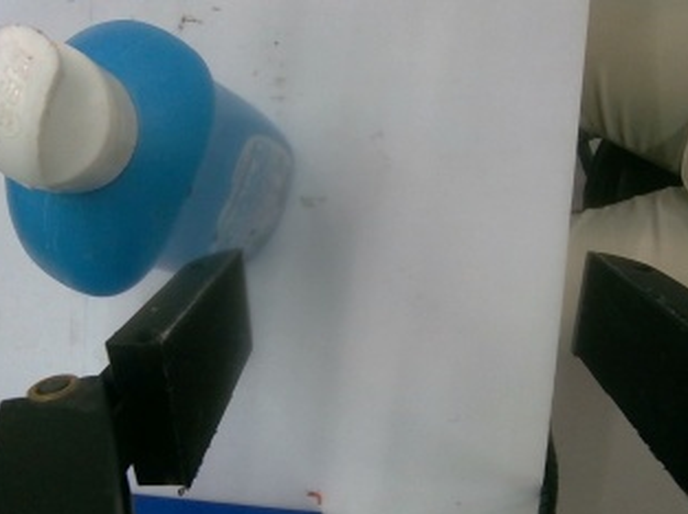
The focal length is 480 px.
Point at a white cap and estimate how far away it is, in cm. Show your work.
Pixel: (47, 106)
Edge pixels: (19, 183), (80, 54)
Size in the image = √((80 - 19)² + (183 - 54)²) = 143 px
Actual size ≈ 3.2 cm
Distance from the camera = focal length · actual size / size in the image = 480 · 3.2 / 143 = 10.7 cm
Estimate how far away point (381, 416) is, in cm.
30.1
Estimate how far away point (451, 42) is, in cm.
28.7
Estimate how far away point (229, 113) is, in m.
0.159
